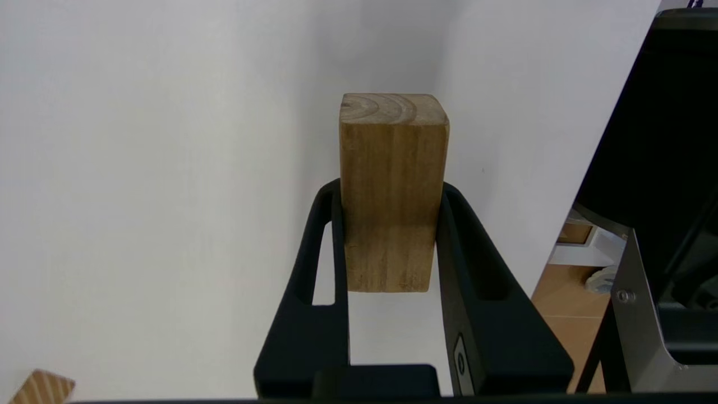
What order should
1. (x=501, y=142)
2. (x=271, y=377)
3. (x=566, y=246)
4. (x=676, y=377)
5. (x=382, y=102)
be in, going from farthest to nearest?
1. (x=566, y=246)
2. (x=676, y=377)
3. (x=501, y=142)
4. (x=382, y=102)
5. (x=271, y=377)

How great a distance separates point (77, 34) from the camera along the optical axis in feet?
0.491

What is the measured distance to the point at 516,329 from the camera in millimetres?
69

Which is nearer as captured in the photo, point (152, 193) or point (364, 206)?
point (364, 206)

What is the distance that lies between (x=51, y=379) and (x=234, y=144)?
20.1cm

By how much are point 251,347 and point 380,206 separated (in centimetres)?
18.3

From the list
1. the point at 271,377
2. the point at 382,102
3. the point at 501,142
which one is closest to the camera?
the point at 271,377

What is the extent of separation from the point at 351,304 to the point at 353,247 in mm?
133

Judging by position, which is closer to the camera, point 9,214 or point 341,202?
point 341,202

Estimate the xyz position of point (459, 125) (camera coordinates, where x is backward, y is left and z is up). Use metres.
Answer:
(-0.189, -0.050, 0.042)

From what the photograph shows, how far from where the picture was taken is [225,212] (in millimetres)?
194

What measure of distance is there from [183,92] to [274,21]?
5.3cm

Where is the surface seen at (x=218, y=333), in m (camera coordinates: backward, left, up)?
(-0.231, 0.093, -0.081)

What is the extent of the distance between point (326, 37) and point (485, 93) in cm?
8.3

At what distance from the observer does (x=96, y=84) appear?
0.159 metres

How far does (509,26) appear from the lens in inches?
6.69

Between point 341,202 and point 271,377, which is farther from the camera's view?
point 341,202

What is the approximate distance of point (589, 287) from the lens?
1216mm

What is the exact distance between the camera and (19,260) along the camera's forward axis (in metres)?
0.191

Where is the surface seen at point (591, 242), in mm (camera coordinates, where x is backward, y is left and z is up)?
(-1141, -721, -112)

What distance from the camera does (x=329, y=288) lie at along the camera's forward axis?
0.740 ft

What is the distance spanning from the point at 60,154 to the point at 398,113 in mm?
169

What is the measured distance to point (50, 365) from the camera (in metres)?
0.225
